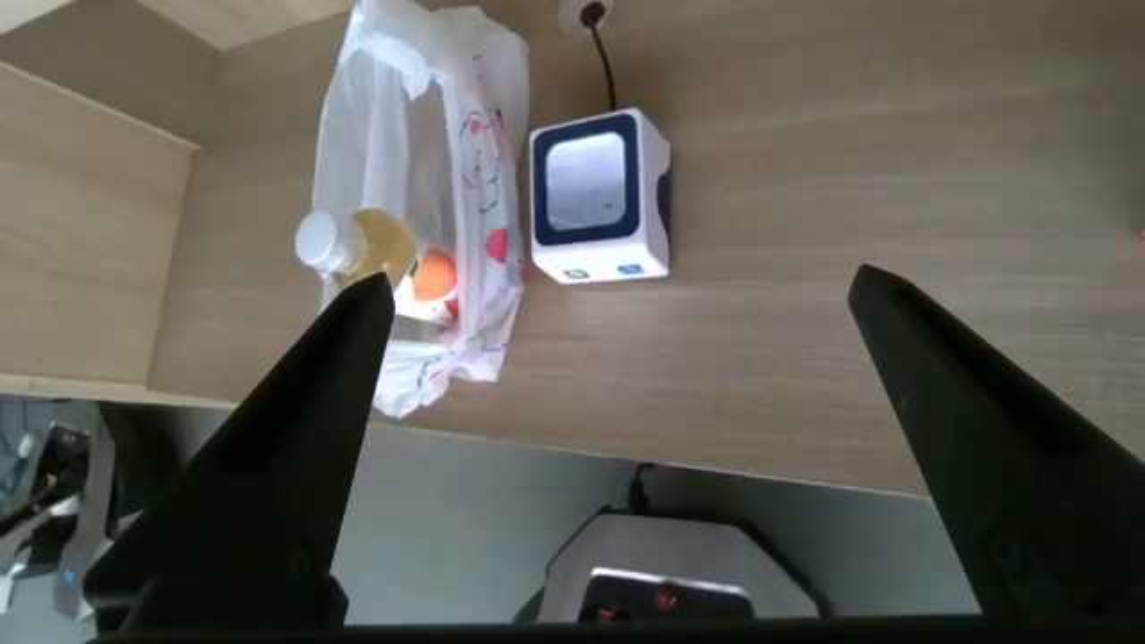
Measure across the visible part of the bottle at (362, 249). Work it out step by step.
Physical span ≈ 12.0 cm
Endpoints: (301, 222), (456, 292)
Apparent span = √((456 − 301)² + (292 − 222)²) = 170 px
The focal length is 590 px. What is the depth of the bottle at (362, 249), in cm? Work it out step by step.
Depth = focal length × physical span / apparent span = 590 × 12.0 / 170 = 41.6 cm
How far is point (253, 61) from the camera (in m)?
0.77
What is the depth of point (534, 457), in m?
1.26
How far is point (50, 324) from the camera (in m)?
0.66
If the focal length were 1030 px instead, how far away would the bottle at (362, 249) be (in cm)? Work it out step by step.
Depth = focal length × physical span / apparent span = 1030 × 12.0 / 170 = 72.7 cm
